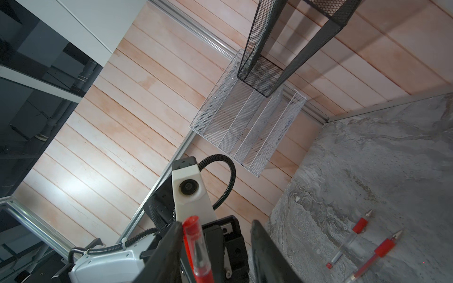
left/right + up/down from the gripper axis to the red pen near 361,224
Move 27.7 cm right and 18.5 cm down.
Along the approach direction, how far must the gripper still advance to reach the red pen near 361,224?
Around 14.4 cm forward.
